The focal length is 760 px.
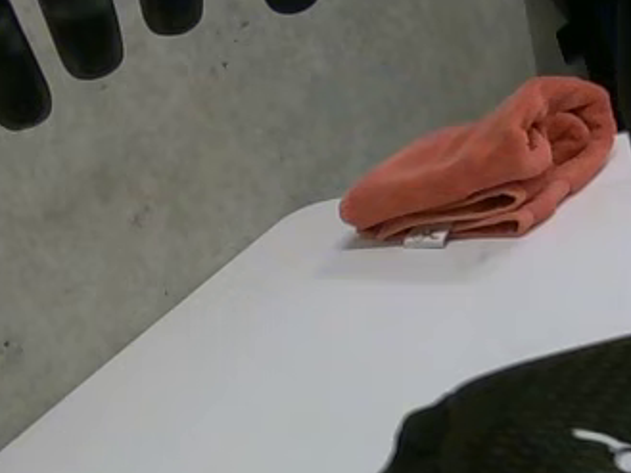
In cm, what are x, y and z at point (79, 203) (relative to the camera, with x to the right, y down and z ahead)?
(-24.5, -3.3, 78.4)

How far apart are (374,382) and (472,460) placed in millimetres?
326

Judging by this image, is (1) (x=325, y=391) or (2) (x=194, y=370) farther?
(2) (x=194, y=370)

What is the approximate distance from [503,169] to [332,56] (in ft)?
1.952

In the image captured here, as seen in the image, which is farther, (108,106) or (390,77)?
(390,77)

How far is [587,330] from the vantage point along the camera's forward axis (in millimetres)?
447

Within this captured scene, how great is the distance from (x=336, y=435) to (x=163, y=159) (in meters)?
0.504

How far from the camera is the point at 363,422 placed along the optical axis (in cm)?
45.8

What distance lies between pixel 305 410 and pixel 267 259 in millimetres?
375

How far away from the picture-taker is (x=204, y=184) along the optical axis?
0.918 metres

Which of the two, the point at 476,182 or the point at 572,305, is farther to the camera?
the point at 476,182

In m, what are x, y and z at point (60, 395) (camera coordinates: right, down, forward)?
(-0.253, 0.158, 0.737)

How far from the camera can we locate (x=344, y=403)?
48.9 centimetres

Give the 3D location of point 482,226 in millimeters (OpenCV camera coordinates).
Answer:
(141, -8, 640)

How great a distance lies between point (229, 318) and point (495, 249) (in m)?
0.272

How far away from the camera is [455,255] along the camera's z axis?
0.632m

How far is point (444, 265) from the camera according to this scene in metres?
0.625

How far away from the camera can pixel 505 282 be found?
1.808ft

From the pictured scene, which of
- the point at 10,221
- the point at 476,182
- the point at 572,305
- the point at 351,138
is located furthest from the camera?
the point at 351,138

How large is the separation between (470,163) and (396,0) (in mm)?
751

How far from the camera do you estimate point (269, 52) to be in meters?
1.036

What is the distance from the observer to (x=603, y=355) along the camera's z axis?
0.183m

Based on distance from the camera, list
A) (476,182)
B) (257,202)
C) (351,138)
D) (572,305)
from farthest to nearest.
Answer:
(351,138), (257,202), (476,182), (572,305)
